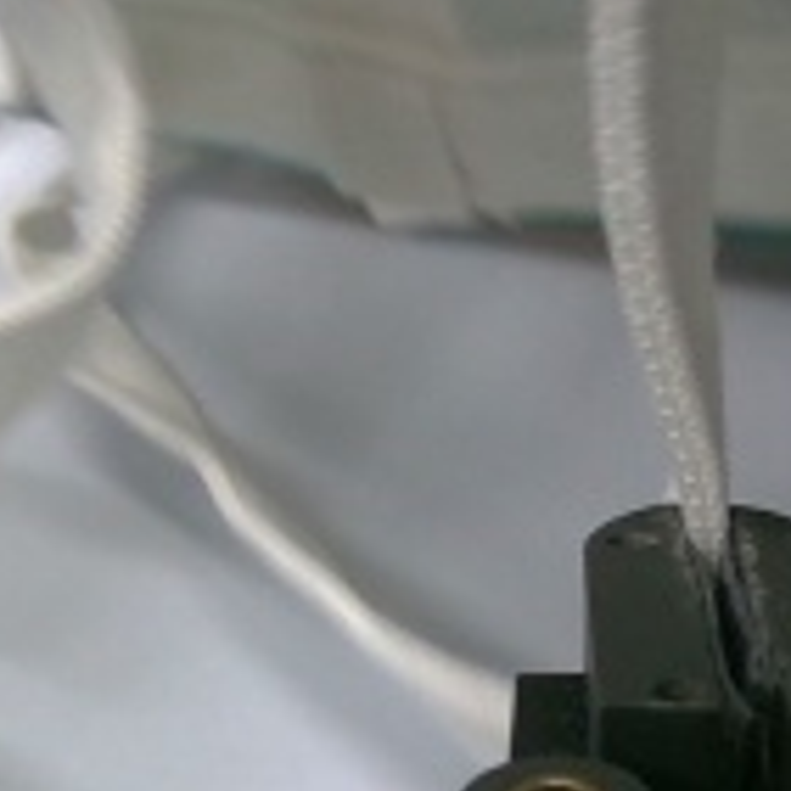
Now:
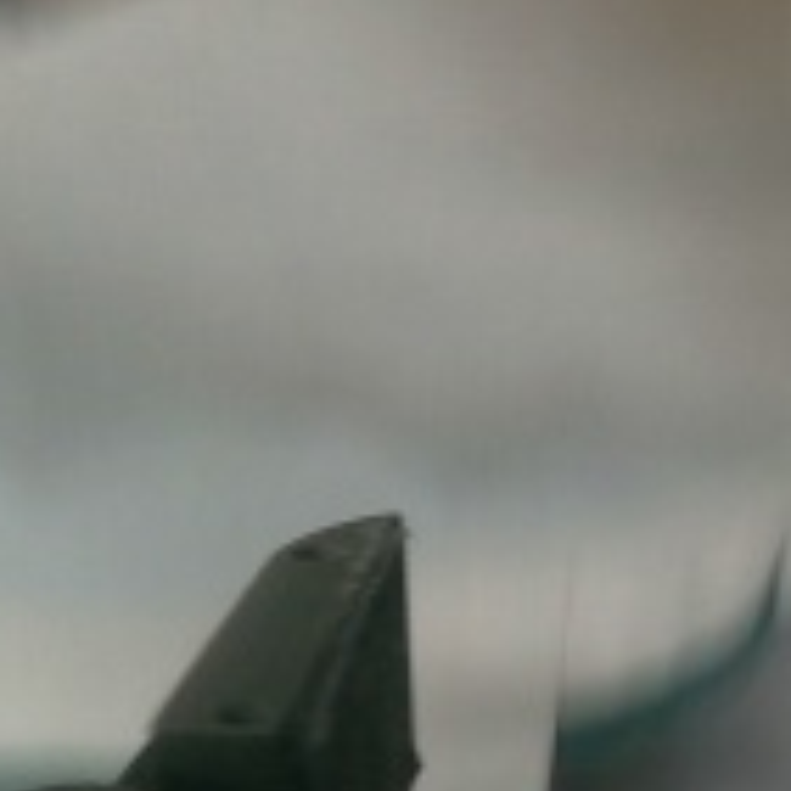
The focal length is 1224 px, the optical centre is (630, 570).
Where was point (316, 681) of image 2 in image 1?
on the gripper
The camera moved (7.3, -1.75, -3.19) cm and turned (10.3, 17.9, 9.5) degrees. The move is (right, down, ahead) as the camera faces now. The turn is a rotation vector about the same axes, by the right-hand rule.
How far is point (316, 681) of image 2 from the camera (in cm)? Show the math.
Match in image 1: it moves with the camera, so can't triangulate
Depth ≈ 8.0 cm
